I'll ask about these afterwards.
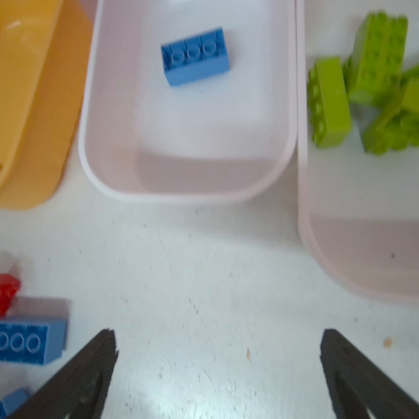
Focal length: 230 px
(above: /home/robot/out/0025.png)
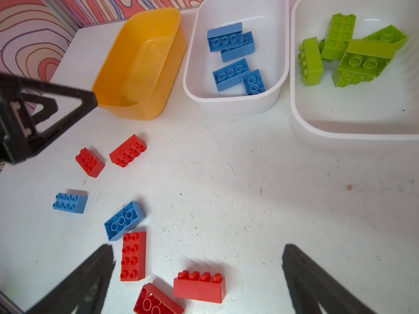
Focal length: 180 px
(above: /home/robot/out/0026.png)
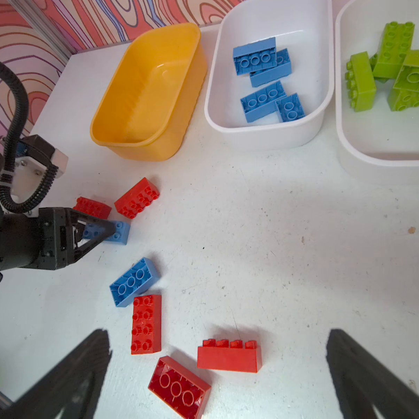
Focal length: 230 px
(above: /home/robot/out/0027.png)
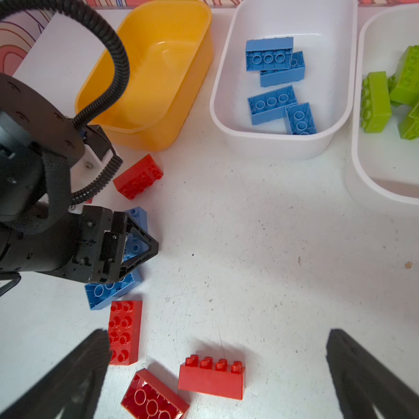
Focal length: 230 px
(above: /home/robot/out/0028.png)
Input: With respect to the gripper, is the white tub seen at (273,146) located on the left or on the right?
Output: right
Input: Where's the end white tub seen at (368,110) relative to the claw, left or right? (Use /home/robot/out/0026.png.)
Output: right
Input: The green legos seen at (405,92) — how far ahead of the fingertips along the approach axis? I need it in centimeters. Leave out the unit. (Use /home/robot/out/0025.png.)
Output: 10.3
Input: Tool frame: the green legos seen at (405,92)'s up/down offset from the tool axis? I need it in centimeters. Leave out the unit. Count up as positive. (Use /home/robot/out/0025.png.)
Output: 8.2
